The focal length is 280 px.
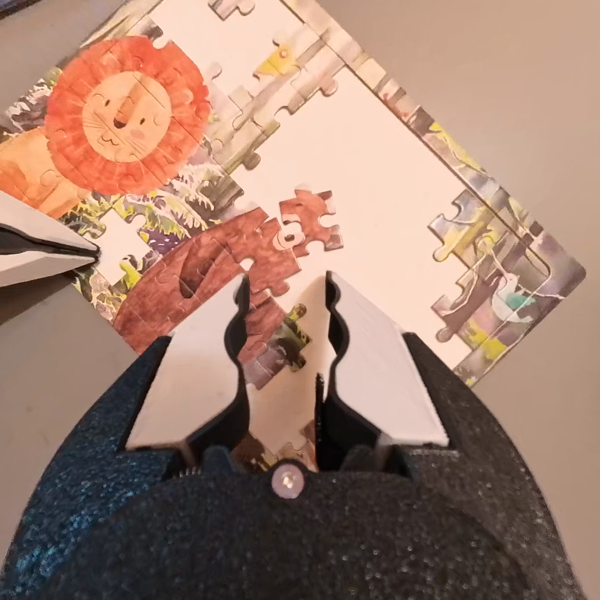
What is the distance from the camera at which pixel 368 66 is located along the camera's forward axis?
16.6 centimetres

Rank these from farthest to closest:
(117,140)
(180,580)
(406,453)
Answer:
(117,140) → (406,453) → (180,580)

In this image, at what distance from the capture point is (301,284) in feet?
0.528

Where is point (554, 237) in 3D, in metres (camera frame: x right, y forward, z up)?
(0.145, 0.164, 0.035)

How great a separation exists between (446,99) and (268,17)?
4.55 inches

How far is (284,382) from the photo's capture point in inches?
6.24

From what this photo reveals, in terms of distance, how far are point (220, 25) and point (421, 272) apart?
0.188 metres

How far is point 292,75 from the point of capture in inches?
6.48

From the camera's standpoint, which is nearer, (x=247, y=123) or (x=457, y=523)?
(x=457, y=523)

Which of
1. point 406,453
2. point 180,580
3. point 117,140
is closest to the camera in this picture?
point 180,580

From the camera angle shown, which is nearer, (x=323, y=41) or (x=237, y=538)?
(x=237, y=538)

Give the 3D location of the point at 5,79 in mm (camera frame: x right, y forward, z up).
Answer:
(-175, 161, 131)

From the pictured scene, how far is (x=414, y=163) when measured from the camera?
0.164 metres

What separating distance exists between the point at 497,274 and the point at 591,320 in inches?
2.29

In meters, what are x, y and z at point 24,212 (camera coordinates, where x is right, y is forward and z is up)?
(-0.132, 0.129, 0.041)

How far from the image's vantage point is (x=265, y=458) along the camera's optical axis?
0.514 ft

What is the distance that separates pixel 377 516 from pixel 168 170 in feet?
0.604

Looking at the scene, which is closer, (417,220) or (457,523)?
(457,523)

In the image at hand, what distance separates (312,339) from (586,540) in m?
0.188

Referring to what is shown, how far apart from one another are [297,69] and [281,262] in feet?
0.374

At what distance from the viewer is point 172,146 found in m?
0.162

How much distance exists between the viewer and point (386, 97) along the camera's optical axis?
165 mm

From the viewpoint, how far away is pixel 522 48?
167mm
